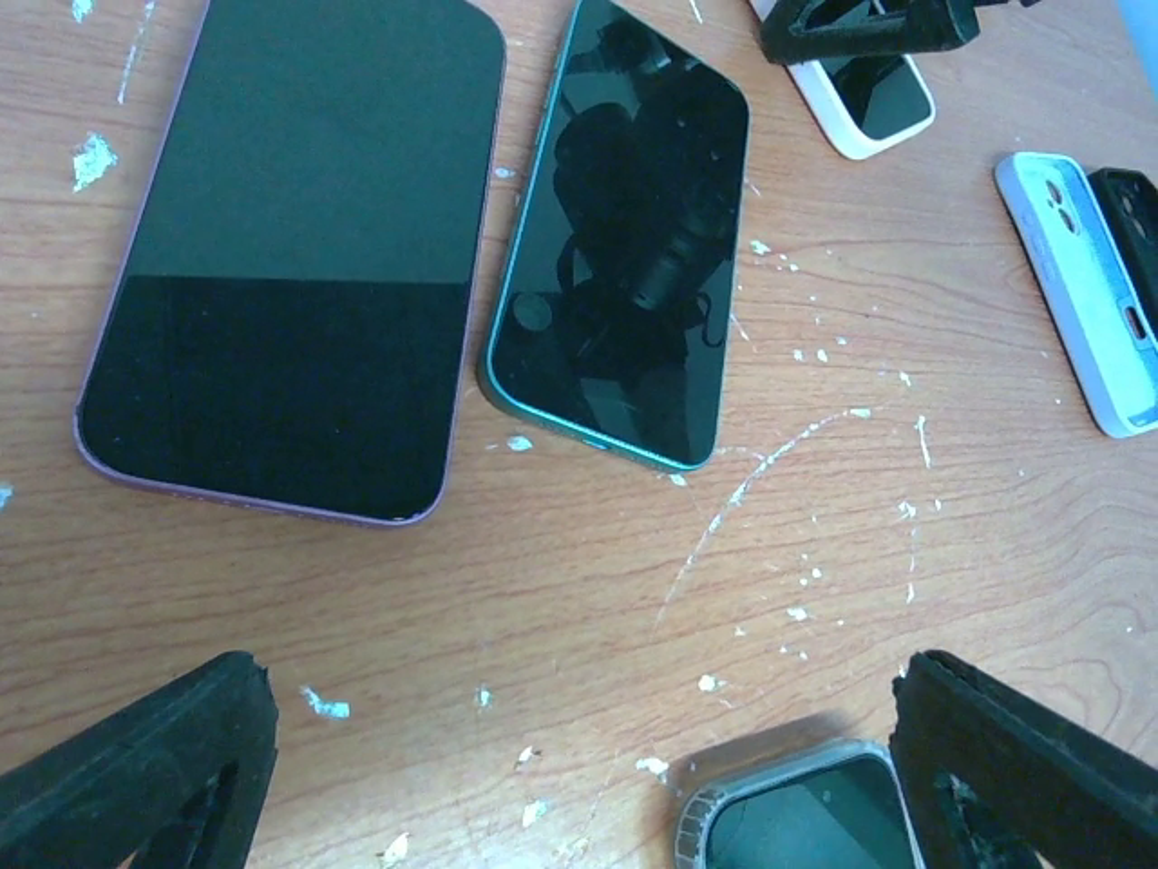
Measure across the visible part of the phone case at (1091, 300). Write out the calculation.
True size ≈ 15.3 cm
Edges: (1031, 153), (1145, 429)
Size in pixels = √((1145 − 1031)² + (429 − 153)²) = 299 px
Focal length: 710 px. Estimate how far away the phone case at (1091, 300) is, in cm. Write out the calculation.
Distance from the camera = focal length × true size ÷ size in pixels = 710 × 15.3 ÷ 299 = 36.3 cm
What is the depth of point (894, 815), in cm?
19.2
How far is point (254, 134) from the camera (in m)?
0.156
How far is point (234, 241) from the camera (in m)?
0.148
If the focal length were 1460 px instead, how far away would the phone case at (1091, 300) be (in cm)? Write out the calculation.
Distance from the camera = focal length × true size ÷ size in pixels = 1460 × 15.3 ÷ 299 = 74.7 cm
